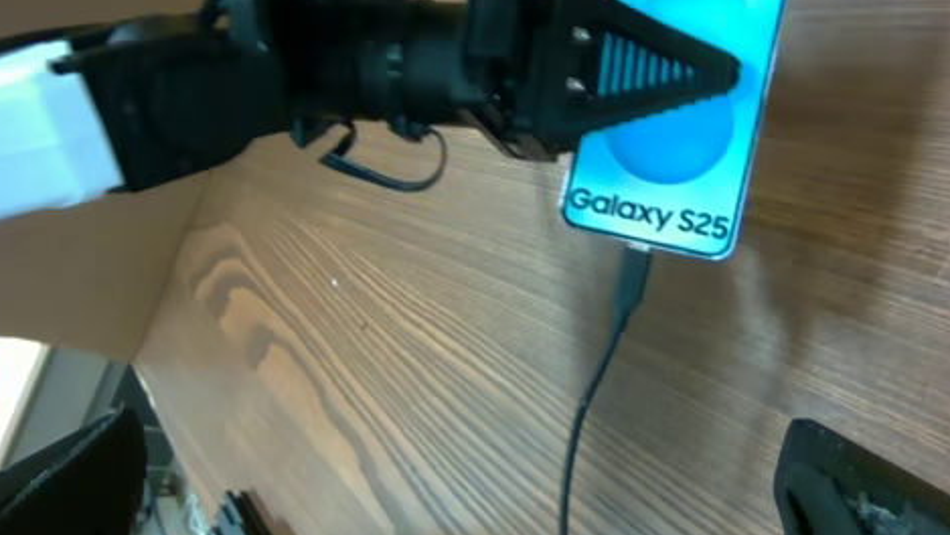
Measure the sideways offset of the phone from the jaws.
7.8 cm to the right
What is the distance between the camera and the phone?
26.5 cm
